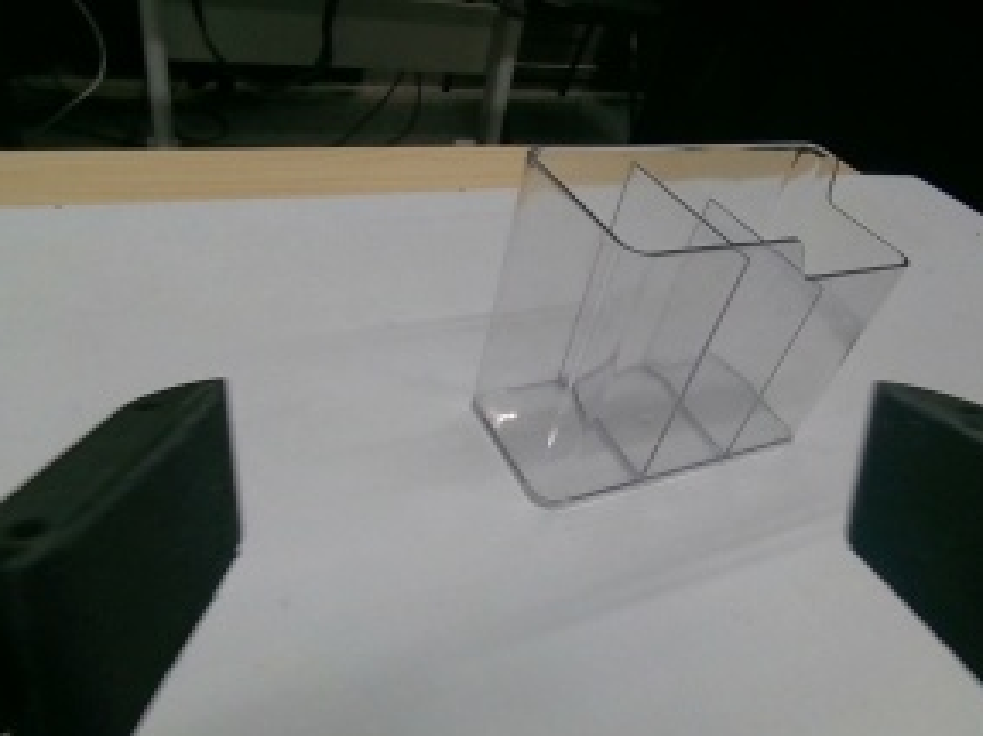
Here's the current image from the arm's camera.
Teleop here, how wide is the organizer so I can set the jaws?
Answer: 13.3 centimetres
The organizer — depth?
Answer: 21.3 centimetres
